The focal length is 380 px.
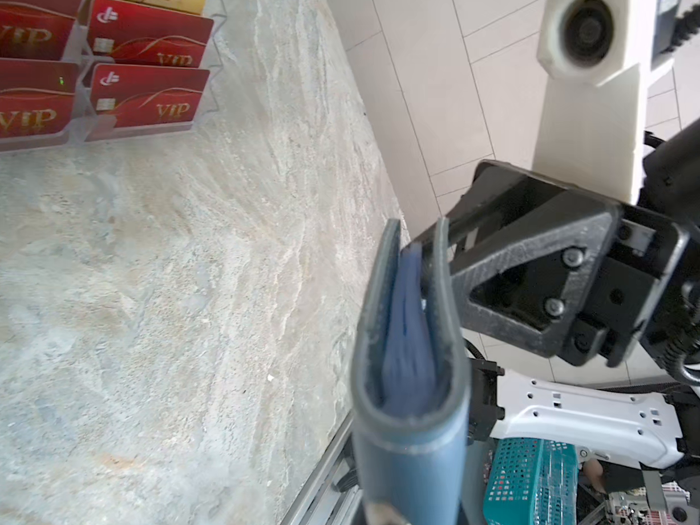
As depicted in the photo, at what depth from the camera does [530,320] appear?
153 millimetres

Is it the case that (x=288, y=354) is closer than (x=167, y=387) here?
No

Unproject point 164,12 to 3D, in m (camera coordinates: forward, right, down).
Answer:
(0.272, -0.117, -0.152)

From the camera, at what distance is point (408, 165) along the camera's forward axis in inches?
27.90

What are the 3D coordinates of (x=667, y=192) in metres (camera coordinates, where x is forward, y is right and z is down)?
(0.177, 0.167, -0.034)

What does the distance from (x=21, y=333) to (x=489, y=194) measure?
0.261 m

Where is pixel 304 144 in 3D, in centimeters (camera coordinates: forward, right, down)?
(48.6, -5.2, -13.5)

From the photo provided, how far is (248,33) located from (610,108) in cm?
40.9

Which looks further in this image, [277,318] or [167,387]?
[277,318]

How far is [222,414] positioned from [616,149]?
0.322 metres

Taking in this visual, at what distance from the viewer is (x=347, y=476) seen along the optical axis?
402 mm

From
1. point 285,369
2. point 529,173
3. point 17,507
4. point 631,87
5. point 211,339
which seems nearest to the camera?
point 631,87

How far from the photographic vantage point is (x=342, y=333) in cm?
47.1

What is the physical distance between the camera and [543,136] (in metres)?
0.172

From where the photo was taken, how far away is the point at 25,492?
0.750 feet

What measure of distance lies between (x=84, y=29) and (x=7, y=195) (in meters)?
0.099

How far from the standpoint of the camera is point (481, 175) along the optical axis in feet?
0.599

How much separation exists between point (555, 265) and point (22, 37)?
0.955 ft

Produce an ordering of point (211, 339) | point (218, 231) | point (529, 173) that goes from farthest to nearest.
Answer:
point (218, 231)
point (211, 339)
point (529, 173)

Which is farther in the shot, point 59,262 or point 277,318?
point 277,318

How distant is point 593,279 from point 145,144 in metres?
0.324

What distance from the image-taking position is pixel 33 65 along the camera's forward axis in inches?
8.97

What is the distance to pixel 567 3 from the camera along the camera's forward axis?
0.130m
